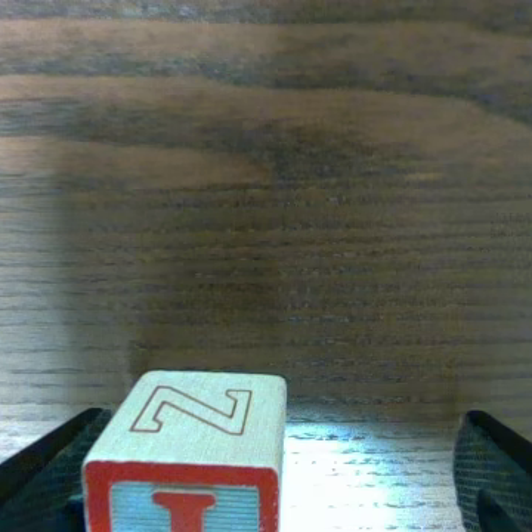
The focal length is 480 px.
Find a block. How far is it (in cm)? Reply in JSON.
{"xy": [186, 451], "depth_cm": 7.2}
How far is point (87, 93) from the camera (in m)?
0.089
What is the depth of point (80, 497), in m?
0.081
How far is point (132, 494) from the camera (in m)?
0.071
